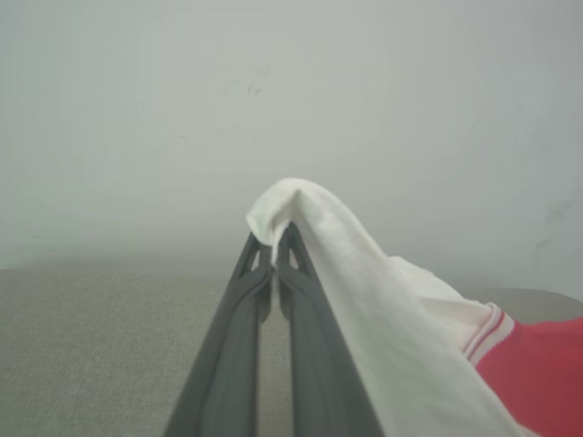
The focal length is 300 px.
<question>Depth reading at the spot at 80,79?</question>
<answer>16.8 inches</answer>
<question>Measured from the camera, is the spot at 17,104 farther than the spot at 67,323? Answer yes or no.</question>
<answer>Yes</answer>
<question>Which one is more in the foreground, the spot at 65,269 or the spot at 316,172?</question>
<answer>The spot at 65,269</answer>
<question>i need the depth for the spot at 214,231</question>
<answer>23.3 inches</answer>
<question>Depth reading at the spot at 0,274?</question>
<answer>15.6 inches</answer>
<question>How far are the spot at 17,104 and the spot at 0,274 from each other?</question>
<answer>10.1 inches</answer>
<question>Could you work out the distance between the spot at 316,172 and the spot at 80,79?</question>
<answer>15.7 inches</answer>
